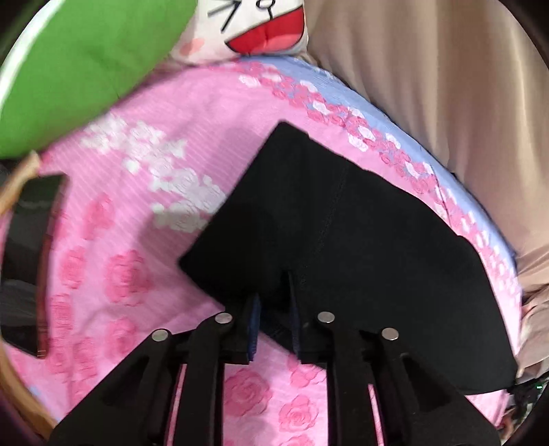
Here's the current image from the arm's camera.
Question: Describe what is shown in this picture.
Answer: A gripper reaches toward a folded black garment lying on a pink floral sheet, with a dark phone at the left and a puffy green item in the top left corner.

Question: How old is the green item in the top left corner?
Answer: I can't tell its age from a photo.

Question: Depth estimate for the black pants at [343, 247], please. Report lengths in centimeters. Roughly is fine. Spell it out.
Answer: seventeen centimetres

Question: Depth of the surface at [225, 381] from the viewer (centimeters)? Roughly is fine. Spell it out.
Answer: ten centimetres

Question: The pink rose-patterned bed sheet at [130, 212] is how far from the camera (centimeters)? Roughly is fine. Spell it out.
Answer: thirteen centimetres

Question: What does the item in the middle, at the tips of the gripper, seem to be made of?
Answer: It seems to be made of soft fabric.

